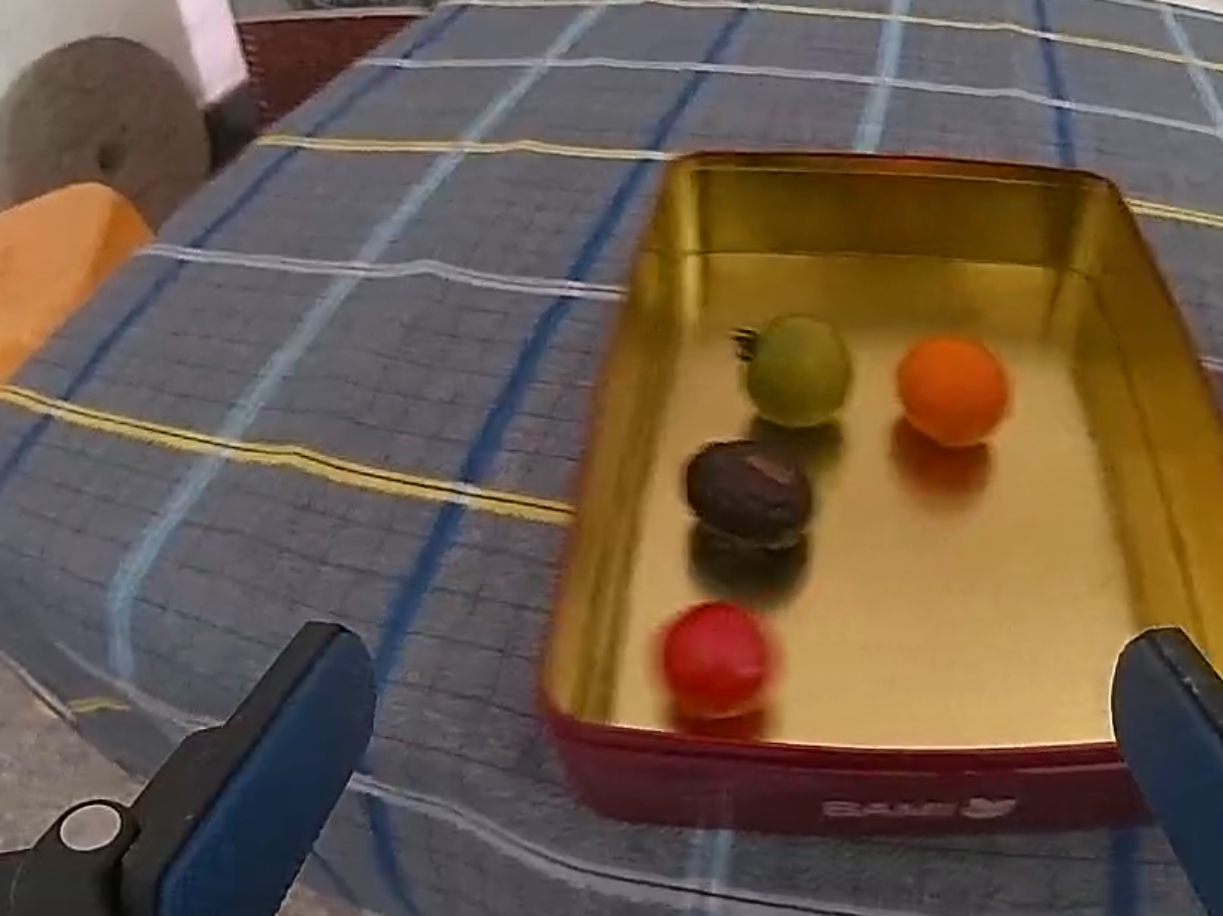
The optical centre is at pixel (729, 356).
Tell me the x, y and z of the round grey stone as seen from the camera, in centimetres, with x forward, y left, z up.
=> (129.9, 112.1, 42.9)
